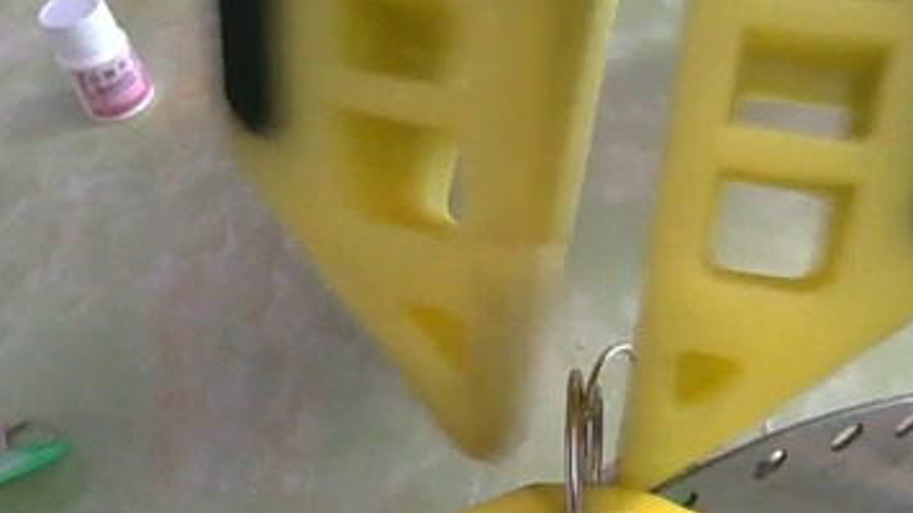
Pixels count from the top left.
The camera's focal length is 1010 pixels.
### Compute the lateral displacement of the small white vial near column 96, row 52 from the center of the fingertips. Round it. Tell me briefly.
Roughly 20 centimeters left.

### What's the forward offset of the small white vial near column 96, row 52 from the fingertips along the tool axis? Round it. Tell me briefly.
Something like 30 centimeters.

